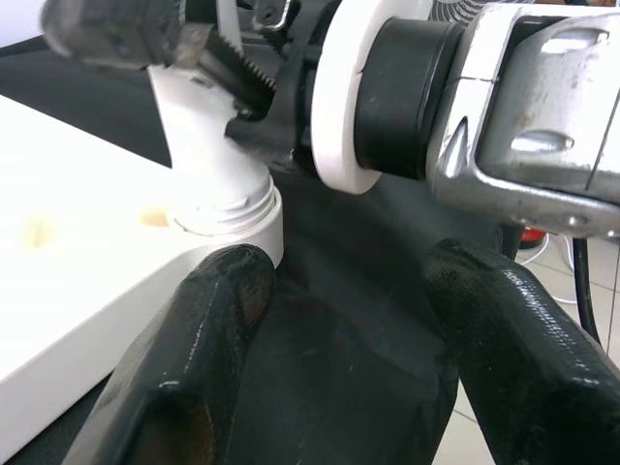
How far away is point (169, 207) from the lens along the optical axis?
206 millimetres

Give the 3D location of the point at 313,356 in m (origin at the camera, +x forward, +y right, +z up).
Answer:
(0.192, 0.000, -0.061)

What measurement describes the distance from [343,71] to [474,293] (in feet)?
0.209

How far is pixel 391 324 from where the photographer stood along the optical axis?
0.202m

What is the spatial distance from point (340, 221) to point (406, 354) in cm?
10.0

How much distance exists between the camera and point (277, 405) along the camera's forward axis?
0.573ft

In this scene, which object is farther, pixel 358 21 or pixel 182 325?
pixel 358 21

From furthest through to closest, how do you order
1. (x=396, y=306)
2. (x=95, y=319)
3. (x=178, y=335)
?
1. (x=396, y=306)
2. (x=95, y=319)
3. (x=178, y=335)

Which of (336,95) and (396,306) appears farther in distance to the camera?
(396,306)

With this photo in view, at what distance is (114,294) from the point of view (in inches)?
6.35

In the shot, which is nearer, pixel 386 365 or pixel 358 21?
pixel 358 21

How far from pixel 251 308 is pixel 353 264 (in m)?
0.153

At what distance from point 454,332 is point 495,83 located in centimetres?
5.5

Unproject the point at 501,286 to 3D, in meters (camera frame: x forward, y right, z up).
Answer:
(0.069, 0.033, -0.010)

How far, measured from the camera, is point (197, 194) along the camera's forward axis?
18.3cm

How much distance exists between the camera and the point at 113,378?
60 mm

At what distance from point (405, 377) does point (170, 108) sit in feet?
0.498

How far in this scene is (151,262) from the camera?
17.8 cm

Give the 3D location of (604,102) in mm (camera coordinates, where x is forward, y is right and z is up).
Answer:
(74, 55, 24)

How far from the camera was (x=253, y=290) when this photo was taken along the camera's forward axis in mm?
86

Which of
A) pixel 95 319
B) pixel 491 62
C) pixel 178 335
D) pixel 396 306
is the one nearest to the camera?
pixel 178 335

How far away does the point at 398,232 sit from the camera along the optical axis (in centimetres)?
25.1
